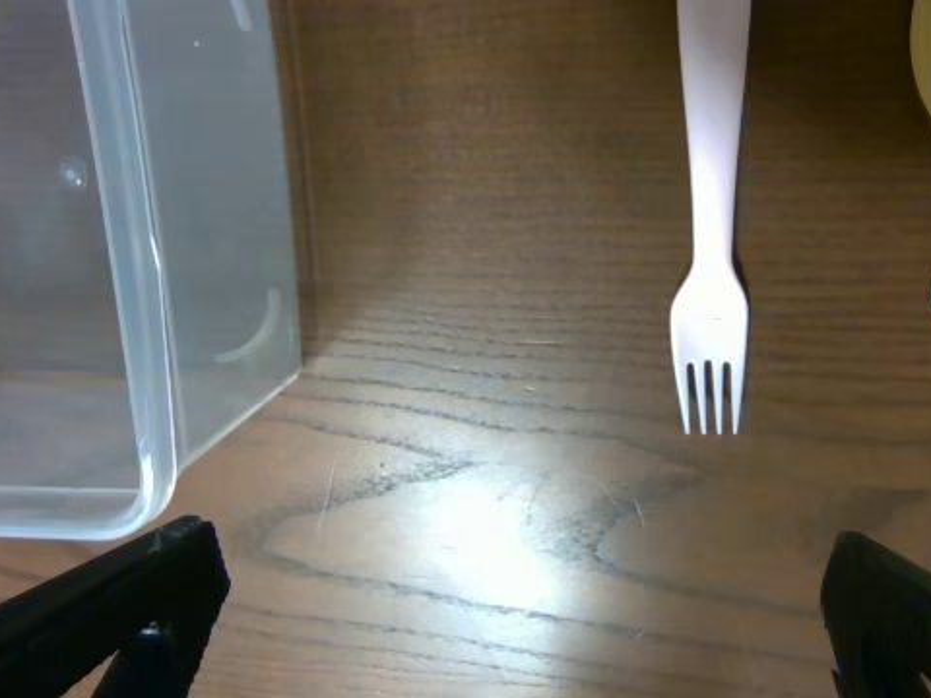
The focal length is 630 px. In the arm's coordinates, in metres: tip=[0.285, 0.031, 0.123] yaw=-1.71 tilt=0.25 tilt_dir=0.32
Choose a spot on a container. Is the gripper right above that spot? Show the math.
Container: at (99, 332)
Spot straight below the gripper: (559, 367)
Offset right in the picture ≈ -0.184 m
Offset up in the picture ≈ 0.008 m
Picture right, in the arm's axes = (cos(yaw), sin(yaw)) = (cos(-1.71), sin(-1.71)) = (-0.139, -0.990)
Picture up, in the arm's axes = (-sin(yaw), cos(yaw)) = (0.990, -0.139)
Move = offset right × picture right + offset up × picture up = -0.184 × (-0.139, -0.990) + 0.008 × (0.990, -0.139) = (0.033, 0.181) m
Target = tip + move = (0.285, 0.031) + (0.033, 0.181) = (0.318, 0.212) m
Distance to move = √(0.033² + 0.181²) = 0.184 m
Lined up (within 0.02 m)? 0.184 ≥ 0.02, so no
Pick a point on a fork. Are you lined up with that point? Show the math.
Fork: at (710, 301)
Spot straight below the gripper: (559, 367)
Offset right in the picture ≈ 0.050 m
Offset up in the picture ≈ 0.025 m
Picture right, in the arm's axes = (cos(yaw), sin(yaw)) = (cos(-1.71), sin(-1.71)) = (-0.139, -0.990)
Picture up, in the arm's axes = (-sin(yaw), cos(yaw)) = (0.990, -0.139)
Move = offset right × picture right + offset up × picture up = 0.050 × (-0.139, -0.990) + 0.025 × (0.990, -0.139) = (0.018, -0.053) m
Target = tip + move = (0.285, 0.031) + (0.018, -0.053) = (0.303, -0.022) m
Distance to move = √(0.018² + (-0.053)²) = 0.056 m
Lined up (within 0.02 m)? 0.056 ≥ 0.02, so no
